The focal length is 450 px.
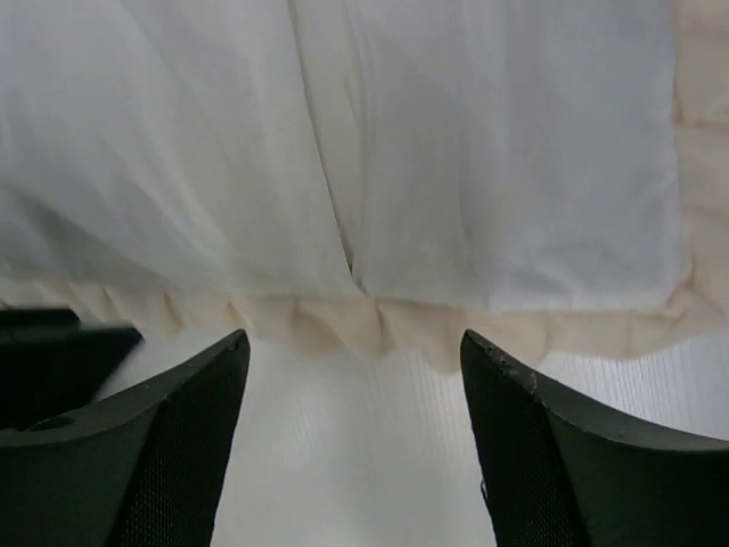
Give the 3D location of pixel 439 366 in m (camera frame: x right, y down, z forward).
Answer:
(0.048, 0.058, 0.289)

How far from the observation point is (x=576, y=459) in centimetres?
7.1

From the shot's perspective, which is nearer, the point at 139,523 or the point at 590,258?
the point at 139,523

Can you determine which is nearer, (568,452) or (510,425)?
(568,452)

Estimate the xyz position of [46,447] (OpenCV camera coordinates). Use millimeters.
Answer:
(-39, 21, 55)

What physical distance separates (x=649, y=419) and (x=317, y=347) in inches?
8.33

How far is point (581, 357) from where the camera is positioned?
0.264 metres

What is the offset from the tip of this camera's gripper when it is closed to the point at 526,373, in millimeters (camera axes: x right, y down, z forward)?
(42, 3, -43)

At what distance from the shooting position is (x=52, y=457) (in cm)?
5.4

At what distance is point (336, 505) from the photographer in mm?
333

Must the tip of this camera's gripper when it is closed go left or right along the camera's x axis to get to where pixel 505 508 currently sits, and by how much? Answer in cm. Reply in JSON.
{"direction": "right", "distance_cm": 3.7}

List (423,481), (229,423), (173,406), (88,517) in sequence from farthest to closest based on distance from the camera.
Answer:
(423,481)
(229,423)
(173,406)
(88,517)

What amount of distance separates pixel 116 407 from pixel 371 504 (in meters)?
0.283

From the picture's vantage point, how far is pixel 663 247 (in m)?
0.238

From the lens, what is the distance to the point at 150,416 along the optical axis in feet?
0.261

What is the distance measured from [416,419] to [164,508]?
0.235m

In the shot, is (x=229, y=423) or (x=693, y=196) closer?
(x=229, y=423)

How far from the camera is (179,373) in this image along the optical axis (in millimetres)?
104

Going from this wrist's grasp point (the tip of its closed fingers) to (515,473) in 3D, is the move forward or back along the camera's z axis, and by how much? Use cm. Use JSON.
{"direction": "back", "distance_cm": 5.1}

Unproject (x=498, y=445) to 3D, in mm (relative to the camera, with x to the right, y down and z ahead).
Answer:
(33, 42, 110)

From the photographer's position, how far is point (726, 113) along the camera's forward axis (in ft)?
0.746

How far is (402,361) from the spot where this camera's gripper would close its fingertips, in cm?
15.6

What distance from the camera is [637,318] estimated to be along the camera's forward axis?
250 mm

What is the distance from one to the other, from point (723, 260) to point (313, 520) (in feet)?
1.052

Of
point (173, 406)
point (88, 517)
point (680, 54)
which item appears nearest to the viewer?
point (88, 517)

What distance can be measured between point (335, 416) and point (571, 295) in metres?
0.178

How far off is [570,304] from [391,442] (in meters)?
0.151
